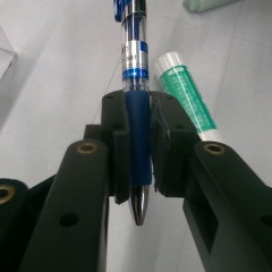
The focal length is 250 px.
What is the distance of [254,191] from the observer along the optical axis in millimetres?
63

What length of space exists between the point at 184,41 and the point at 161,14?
0.038 metres

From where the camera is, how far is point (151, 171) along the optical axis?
10.7cm

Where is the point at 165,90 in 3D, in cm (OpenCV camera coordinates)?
(2.3, -3.6, 19.3)

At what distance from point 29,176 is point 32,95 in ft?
0.225

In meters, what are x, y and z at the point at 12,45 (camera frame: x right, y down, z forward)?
(-0.113, -0.083, 0.216)

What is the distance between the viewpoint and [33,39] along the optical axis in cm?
22.1

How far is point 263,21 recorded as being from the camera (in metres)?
0.246

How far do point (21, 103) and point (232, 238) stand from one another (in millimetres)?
190

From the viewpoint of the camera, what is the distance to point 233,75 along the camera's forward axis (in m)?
0.220

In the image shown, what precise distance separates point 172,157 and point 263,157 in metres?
0.140

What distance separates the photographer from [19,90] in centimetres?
20.1

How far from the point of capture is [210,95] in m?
0.211

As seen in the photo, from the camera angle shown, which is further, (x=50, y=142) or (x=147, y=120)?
(x=50, y=142)

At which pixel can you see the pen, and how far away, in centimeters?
(135, 85), 10.7 centimeters

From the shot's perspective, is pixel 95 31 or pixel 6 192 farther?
pixel 95 31

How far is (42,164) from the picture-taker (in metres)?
0.180

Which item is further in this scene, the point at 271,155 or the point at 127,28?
the point at 271,155
